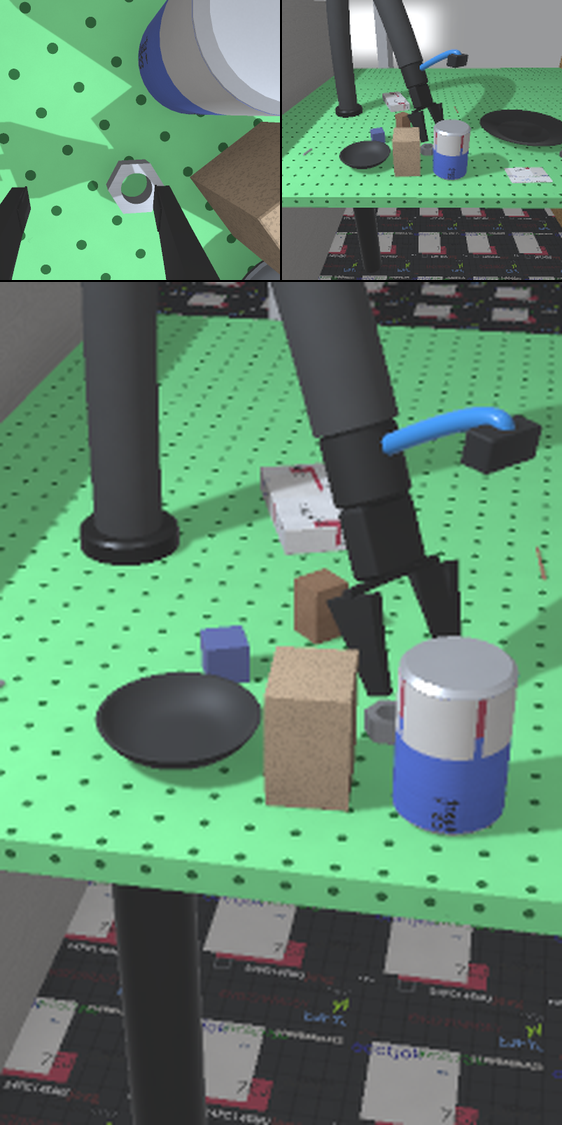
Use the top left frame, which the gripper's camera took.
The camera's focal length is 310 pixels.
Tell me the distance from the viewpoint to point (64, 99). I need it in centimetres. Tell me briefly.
Roughly 20.1 cm.

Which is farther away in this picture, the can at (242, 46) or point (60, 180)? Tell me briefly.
Point (60, 180) lies farther out.

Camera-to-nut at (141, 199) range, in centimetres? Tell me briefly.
Somewhere near 20.5 cm.

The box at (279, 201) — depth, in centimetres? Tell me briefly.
Approximately 13.9 cm.

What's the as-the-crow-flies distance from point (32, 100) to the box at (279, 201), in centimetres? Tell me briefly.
About 15.3 cm, straight-line.

